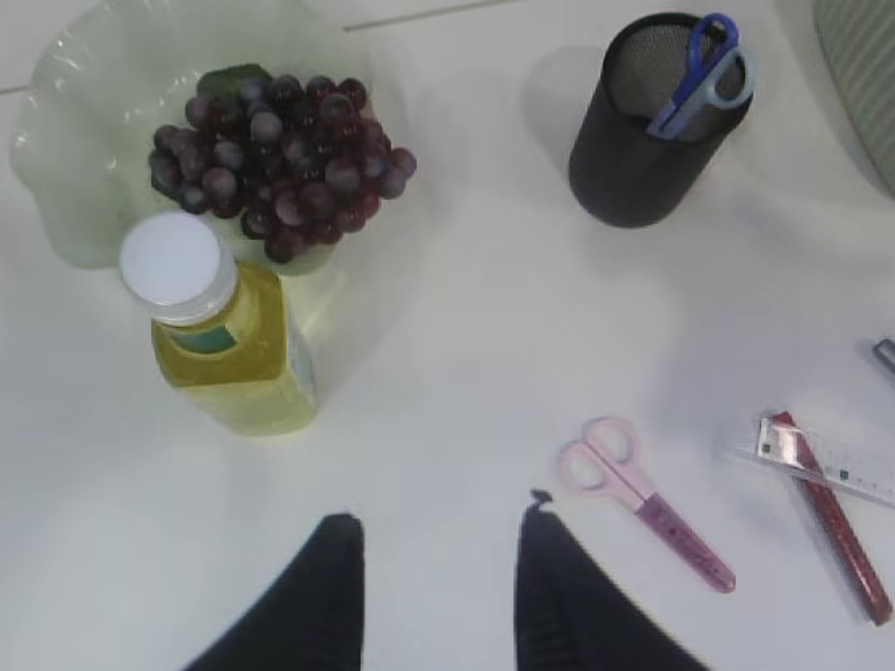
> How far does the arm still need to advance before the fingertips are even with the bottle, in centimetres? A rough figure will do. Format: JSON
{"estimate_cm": 21}
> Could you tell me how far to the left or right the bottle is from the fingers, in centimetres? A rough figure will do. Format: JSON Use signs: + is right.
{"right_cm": -9}
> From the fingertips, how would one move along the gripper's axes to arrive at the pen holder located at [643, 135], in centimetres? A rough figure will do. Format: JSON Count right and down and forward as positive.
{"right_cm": 11, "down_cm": -4, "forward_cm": 34}
